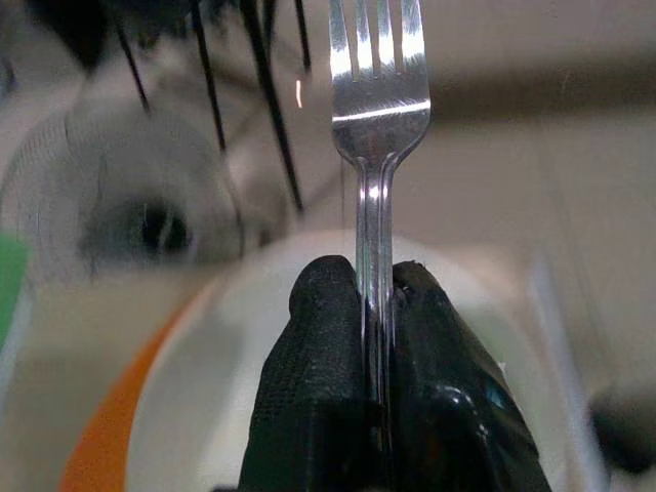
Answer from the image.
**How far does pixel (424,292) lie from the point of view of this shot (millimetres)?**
Pixel (424,292) sits about 79 mm away.

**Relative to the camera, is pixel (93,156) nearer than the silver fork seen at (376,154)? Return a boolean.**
False

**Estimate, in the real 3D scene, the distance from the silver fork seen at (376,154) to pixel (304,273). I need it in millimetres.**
Roughly 40 mm.

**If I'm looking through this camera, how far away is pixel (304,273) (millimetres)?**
The depth is 91 mm.

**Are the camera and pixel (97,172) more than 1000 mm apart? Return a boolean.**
False

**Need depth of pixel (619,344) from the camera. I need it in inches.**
Maybe 33 in.

